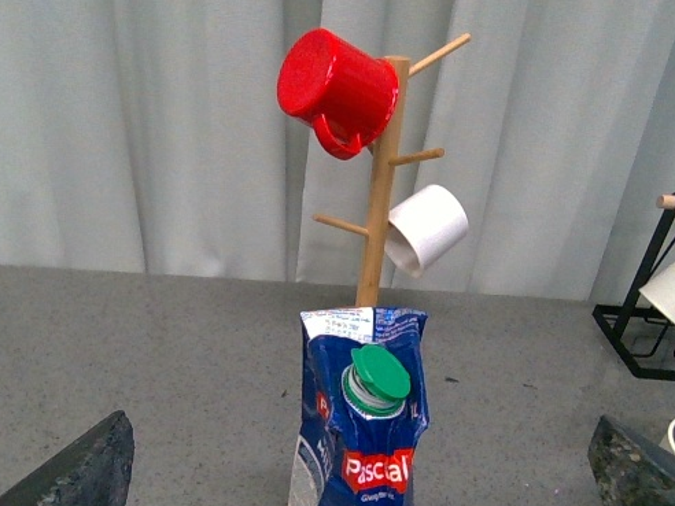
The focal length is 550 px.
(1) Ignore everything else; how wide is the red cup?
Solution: Around 3.7 inches.
